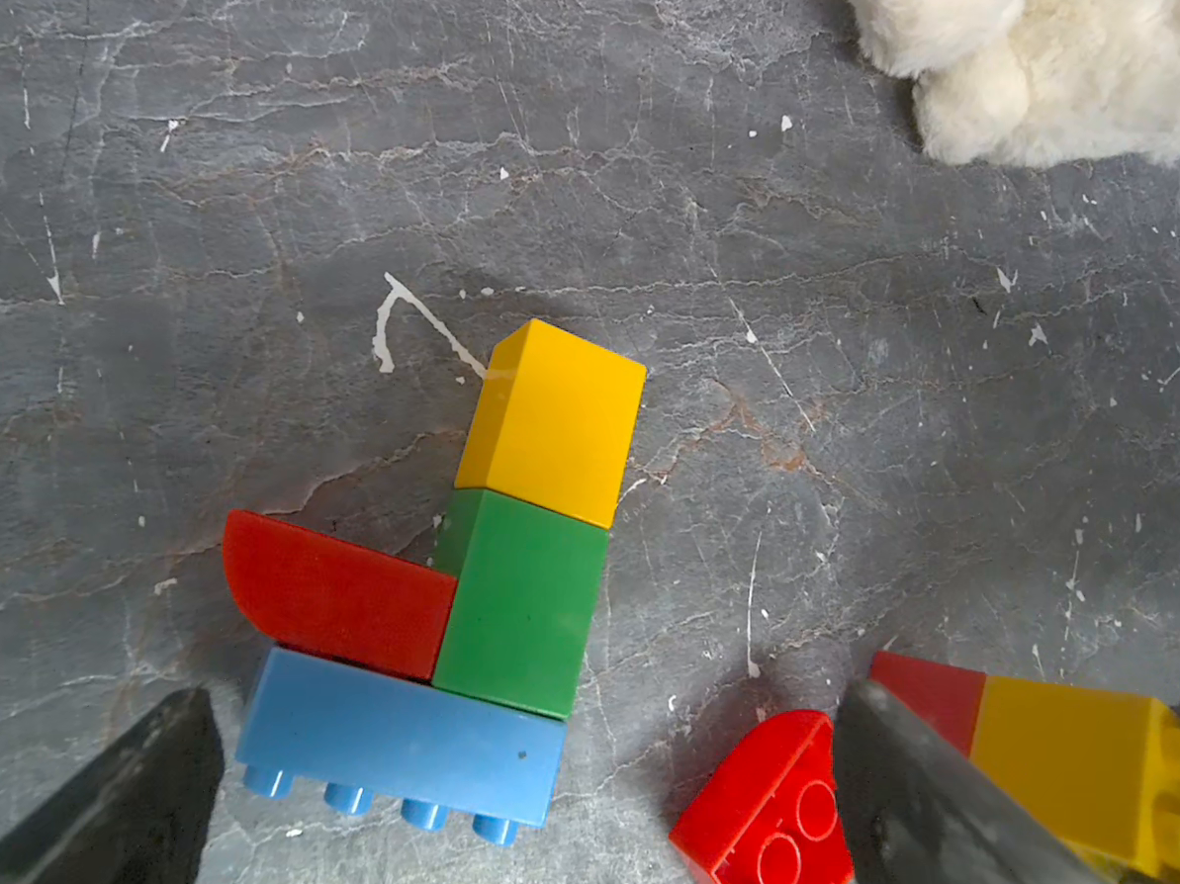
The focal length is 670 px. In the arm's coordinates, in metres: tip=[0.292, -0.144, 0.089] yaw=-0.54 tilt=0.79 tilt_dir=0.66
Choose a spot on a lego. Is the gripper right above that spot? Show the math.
Lego: at (500, 573)
Where the gripper would land: (450, 676)
Gap right in the image: about 0.011 m
Gap up in the image: about 0.018 m
Image right, in the arm's axes = (cos(yaw), sin(yaw)) = (cos(-0.54), sin(-0.54)) = (0.858, -0.514)
Image up, in the arm's axes = (-sin(yaw), cos(yaw)) = (0.514, 0.858)
Move = gap right * image right + gap up * image up = 0.011 * (0.858, -0.514) + 0.018 * (0.514, 0.858) = (0.019, 0.010) m
Target = tip + move = (0.292, -0.144) + (0.019, 0.010) = (0.311, -0.134) m
Length of the move = sqrt(0.019^2 + 0.010^2) = 0.021 m
Lined up (within 0.02 m)? 0.021 >= 0.02, so no
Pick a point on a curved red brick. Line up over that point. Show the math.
Curved red brick: at (336, 597)
Where the gripper would land: (450, 676)
Gap right in the image: about -0.024 m
Gap up in the image: about 0.015 m
Image right, in the arm's axes = (cos(yaw), sin(yaw)) = (cos(-0.54), sin(-0.54)) = (0.858, -0.514)
Image up, in the arm's axes = (-sin(yaw), cos(yaw)) = (0.514, 0.858)
Move = gap right * image right + gap up * image up = -0.024 * (0.858, -0.514) + 0.015 * (0.514, 0.858) = (-0.013, 0.025) m
Target = tip + move = (0.292, -0.144) + (-0.013, 0.025) = (0.279, -0.119) m
Length of the move = sqrt((-0.013)^2 + 0.025^2) = 0.028 m
Already lined up (within 0.02 m)? 0.028 >= 0.02, so no
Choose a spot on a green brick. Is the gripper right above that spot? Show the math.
Green brick: at (515, 642)
Where the gripper would land: (450, 676)
Gap right in the image: about 0.014 m
Gap up in the image: about 0.005 m
Image right, in the arm's axes = (cos(yaw), sin(yaw)) = (cos(-0.54), sin(-0.54)) = (0.858, -0.514)
Image up, in the arm's axes = (-sin(yaw), cos(yaw)) = (0.514, 0.858)
Move = gap right * image right + gap up * image up = 0.014 * (0.858, -0.514) + 0.005 * (0.514, 0.858) = (0.015, -0.003) m
Target = tip + move = (0.292, -0.144) + (0.015, -0.003) = (0.307, -0.147) m
Length of the move = sqrt(0.015^2 + (-0.003)^2) = 0.015 m
Lined up (within 0.02 m)? 0.015 < 0.02, so yes
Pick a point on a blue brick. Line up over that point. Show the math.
Blue brick: at (399, 742)
Where the gripper would land: (450, 676)
Gap right in the image: about -0.009 m
Gap up in the image: about -0.011 m
Image right, in the arm's axes = (cos(yaw), sin(yaw)) = (cos(-0.54), sin(-0.54)) = (0.858, -0.514)
Image up, in the arm's axes = (-sin(yaw), cos(yaw)) = (0.514, 0.858)
Move = gap right * image right + gap up * image up = -0.009 * (0.858, -0.514) + (-0.011) * (0.514, 0.858) = (-0.013, -0.005) m
Target = tip + move = (0.292, -0.144) + (-0.013, -0.005) = (0.279, -0.149) m
Length of the move = sqrt((-0.013)^2 + (-0.005)^2) = 0.014 m
Already lined up (within 0.02 m)? 0.014 < 0.02, so yes
